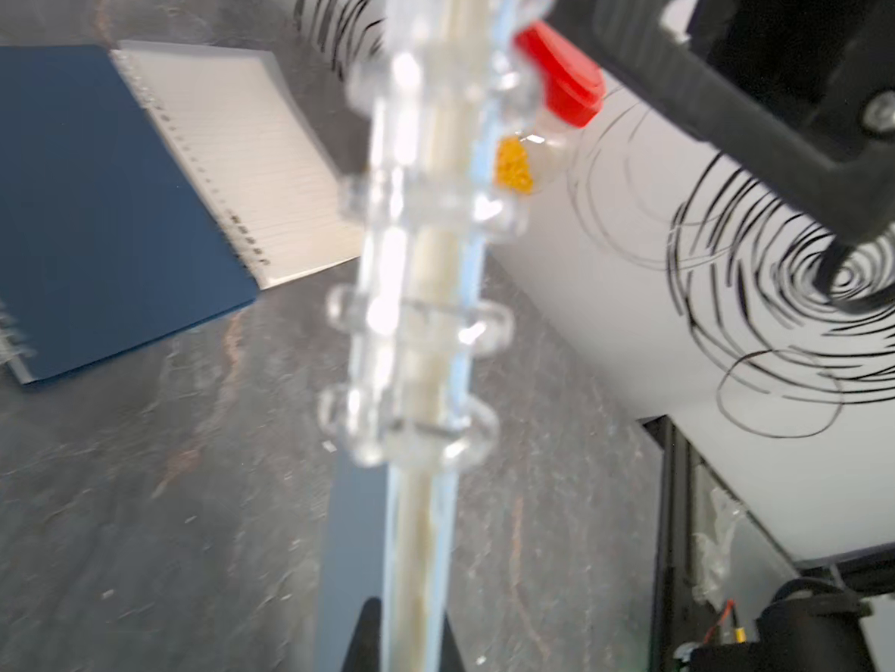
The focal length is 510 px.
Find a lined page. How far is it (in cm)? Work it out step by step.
Position in the image: (219, 106)
Opposite edges: (186, 45), (318, 270)
Span in the image = sqrt((318 - 186)^2 + (270 - 45)^2) = 261 px
Physical span: about 21.2 cm
Distance = focal length * physical span / span in the image = 510 * 21.2 / 261 = 41.4 cm
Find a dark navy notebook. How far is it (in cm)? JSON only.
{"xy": [93, 260], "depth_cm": 30.2}
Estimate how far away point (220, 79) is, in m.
0.441
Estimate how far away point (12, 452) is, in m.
0.237
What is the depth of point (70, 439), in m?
0.253
